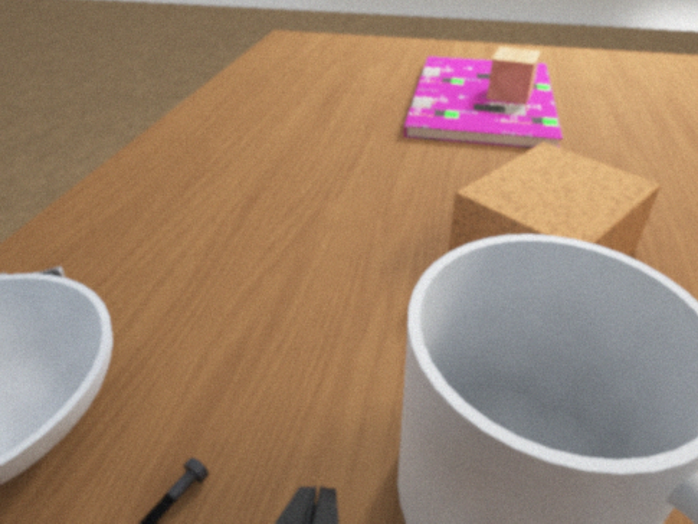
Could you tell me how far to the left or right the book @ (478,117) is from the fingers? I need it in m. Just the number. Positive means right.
+0.103
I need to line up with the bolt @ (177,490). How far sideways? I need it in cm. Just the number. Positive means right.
-5.4
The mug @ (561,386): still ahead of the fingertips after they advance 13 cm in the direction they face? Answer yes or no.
No
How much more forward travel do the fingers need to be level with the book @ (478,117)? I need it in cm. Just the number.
29.7
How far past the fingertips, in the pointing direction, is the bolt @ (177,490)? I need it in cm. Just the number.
5.0
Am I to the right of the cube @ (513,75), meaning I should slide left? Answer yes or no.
No
